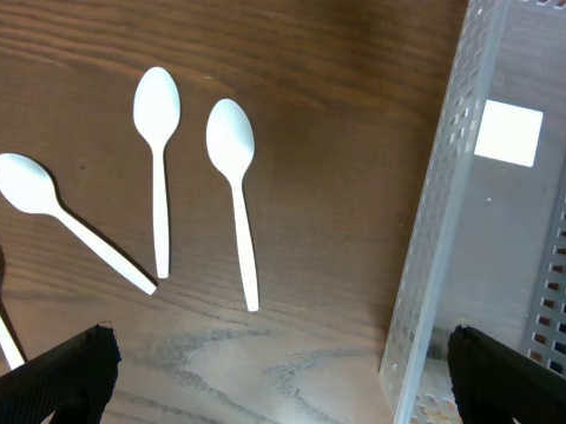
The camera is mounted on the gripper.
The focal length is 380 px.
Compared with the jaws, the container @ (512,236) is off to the right.
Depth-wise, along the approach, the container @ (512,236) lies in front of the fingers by 191 mm.
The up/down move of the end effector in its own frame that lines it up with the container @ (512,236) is 77 mm down.
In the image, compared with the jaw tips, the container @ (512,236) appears higher.
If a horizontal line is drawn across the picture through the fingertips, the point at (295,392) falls below it.
